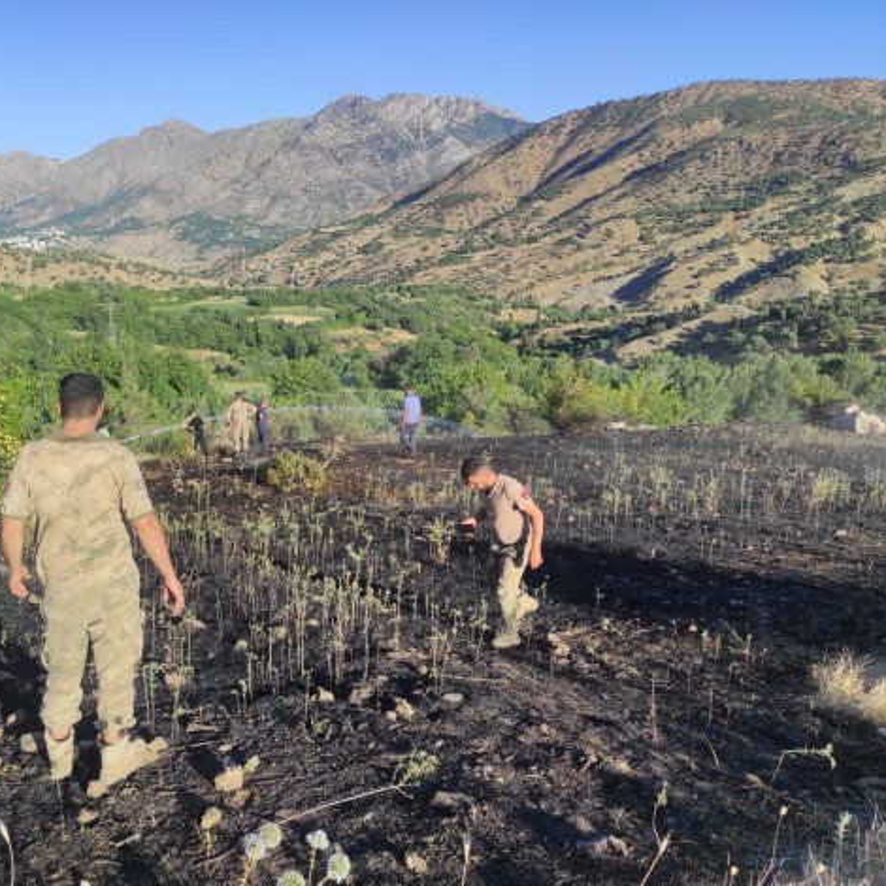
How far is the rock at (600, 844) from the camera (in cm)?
317.8
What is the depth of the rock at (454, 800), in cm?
342.4
